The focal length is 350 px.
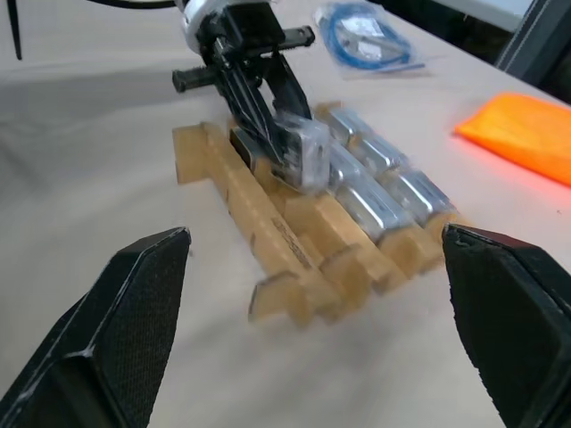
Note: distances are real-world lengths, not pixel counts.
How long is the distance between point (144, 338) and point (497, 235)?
0.081m

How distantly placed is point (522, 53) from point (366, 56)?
418 mm

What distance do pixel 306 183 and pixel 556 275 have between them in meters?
0.179

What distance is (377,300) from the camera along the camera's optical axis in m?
0.244

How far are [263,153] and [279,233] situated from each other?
0.204ft

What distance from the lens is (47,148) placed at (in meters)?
0.295

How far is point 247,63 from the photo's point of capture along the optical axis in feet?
0.789

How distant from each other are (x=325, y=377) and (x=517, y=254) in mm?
159

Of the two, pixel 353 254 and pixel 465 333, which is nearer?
pixel 465 333

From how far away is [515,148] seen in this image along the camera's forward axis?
0.367 m

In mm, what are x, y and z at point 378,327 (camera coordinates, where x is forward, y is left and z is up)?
(230, -64, -75)

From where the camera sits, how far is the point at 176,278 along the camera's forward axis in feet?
0.297

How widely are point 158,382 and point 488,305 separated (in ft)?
0.242

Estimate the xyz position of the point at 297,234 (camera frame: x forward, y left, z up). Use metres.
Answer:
(0.250, -0.012, -0.014)

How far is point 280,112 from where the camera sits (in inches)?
10.03

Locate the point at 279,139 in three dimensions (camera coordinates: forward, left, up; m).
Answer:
(0.238, 0.000, 0.050)

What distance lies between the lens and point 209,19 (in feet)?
0.751

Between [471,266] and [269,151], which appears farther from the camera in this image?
[269,151]

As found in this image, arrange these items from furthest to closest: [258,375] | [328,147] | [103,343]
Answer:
[328,147], [258,375], [103,343]

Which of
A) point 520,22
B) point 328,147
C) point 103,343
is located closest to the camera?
point 103,343

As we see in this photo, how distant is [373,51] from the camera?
1.587ft

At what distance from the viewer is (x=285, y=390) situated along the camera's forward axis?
19.4 centimetres

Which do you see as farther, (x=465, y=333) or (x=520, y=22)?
(x=520, y=22)
